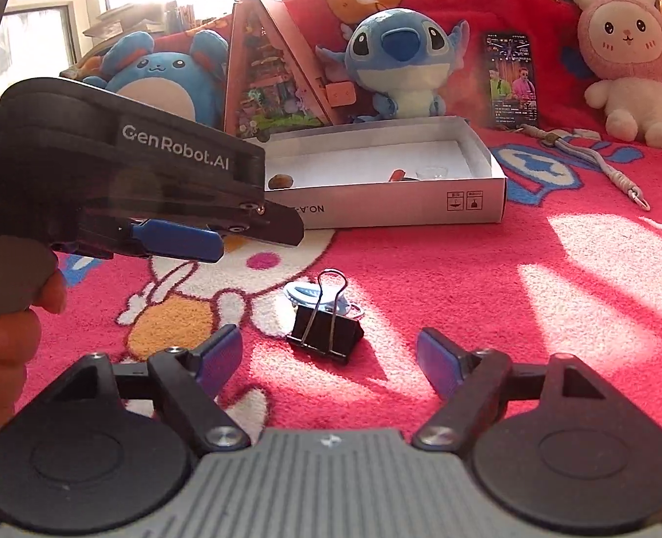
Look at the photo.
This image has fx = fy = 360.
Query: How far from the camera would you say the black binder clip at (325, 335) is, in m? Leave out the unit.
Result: 0.167
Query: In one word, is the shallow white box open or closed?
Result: Open
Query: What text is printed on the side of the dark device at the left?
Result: GenRobot.AI
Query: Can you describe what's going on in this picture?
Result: A hand-held gripper with two jaws is aimed at a binder clip on a bright cartoon-patterned blanket, with a shallow box and several plush toys behind it.
